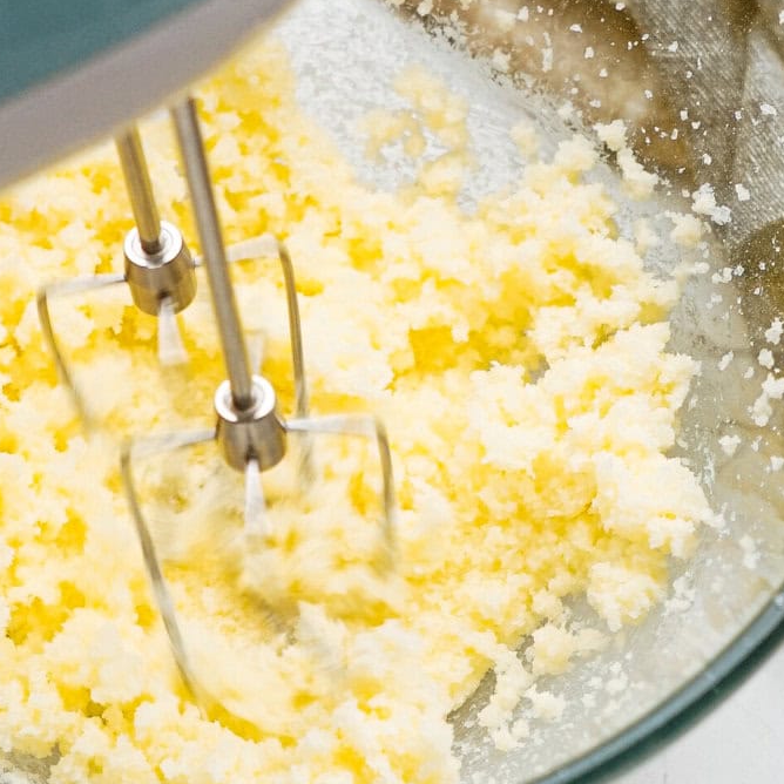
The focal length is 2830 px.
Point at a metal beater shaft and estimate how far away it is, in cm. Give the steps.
Pixel: (215, 254)
Edges: (183, 100), (247, 410)
Size in pixels = sqrt((247 - 183)^2 + (410 - 100)^2) = 317 px
Actual size ≈ 5.0 cm
Distance = focal length * actual size / size in pixels = 2830 * 5.0 / 317 = 44.6 cm
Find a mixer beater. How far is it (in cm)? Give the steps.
Pixel: (244, 380)
Edges: (173, 110), (215, 705)
Size in pixels = sqrt((215 - 173)^2 + (705 - 110)^2) = 596 px
Actual size ≈ 10.8 cm
Distance = focal length * actual size / size in pixels = 2830 * 10.8 / 596 = 51.3 cm
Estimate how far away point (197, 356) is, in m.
0.542
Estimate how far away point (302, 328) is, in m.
0.538
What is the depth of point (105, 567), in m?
0.515
